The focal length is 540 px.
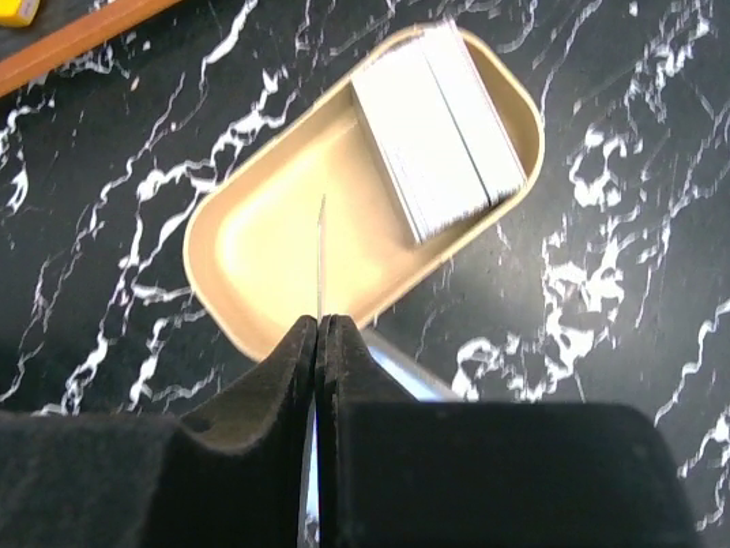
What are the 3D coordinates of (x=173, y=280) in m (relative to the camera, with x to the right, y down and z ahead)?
(-0.115, 0.004, 0.318)

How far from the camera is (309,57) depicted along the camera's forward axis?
308 mm

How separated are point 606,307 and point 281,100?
0.217 m

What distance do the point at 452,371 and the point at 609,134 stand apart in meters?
0.156

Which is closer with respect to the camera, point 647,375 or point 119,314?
point 647,375

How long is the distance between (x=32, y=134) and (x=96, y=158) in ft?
0.154

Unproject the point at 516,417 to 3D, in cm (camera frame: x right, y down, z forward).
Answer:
(1.0, 0.9, 3.4)

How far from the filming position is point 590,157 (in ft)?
0.965

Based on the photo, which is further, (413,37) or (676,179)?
(676,179)

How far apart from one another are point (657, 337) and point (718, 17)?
0.175m

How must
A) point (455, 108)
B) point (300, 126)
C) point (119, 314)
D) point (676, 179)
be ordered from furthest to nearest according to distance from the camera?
point (119, 314), point (676, 179), point (300, 126), point (455, 108)

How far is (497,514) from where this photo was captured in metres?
0.031

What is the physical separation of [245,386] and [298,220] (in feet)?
0.721

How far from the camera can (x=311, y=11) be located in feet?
1.010

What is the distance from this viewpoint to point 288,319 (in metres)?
0.305

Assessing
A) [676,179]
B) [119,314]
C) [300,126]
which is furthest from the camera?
[119,314]

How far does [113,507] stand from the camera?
3.0 cm

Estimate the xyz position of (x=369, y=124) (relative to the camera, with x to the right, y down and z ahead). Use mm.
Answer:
(2, -69, 247)

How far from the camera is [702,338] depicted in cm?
29.0

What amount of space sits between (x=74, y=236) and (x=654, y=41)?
0.354 m

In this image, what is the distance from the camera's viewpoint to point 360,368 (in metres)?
0.100

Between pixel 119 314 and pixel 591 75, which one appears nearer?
pixel 591 75

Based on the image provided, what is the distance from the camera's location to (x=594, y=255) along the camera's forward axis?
29.5 cm
